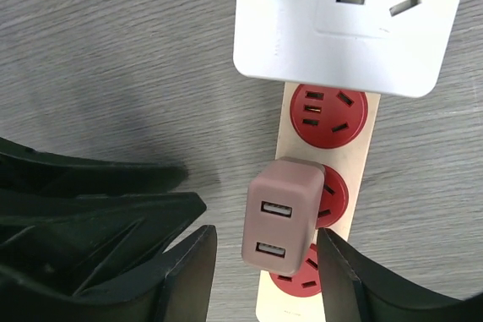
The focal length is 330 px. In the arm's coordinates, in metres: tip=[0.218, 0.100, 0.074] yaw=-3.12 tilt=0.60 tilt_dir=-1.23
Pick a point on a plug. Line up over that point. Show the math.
Plug: pixel (284, 193)
Going straight down, the gripper lands at: (265, 233)
Offset right in the picture ≈ 0.009 m
Offset up in the picture ≈ 0.022 m
Picture right, in the arm's axes = (cos(yaw), sin(yaw)) = (cos(-3.12), sin(-3.12)) = (-1.000, -0.022)
Picture up, in the arm's axes = (-sin(yaw), cos(yaw)) = (0.022, -1.000)
Move = offset right × picture right + offset up × picture up = 0.009 × (-1.000, -0.022) + 0.022 × (0.022, -1.000) = (-0.009, -0.022) m
Target = tip + move = (0.218, 0.100) + (-0.009, -0.022) = (0.209, 0.078) m
Length of the move = √((-0.009)² + (-0.022)²) = 0.024 m
Lined up already (within 0.02 m)? 0.024 ≥ 0.02, so no
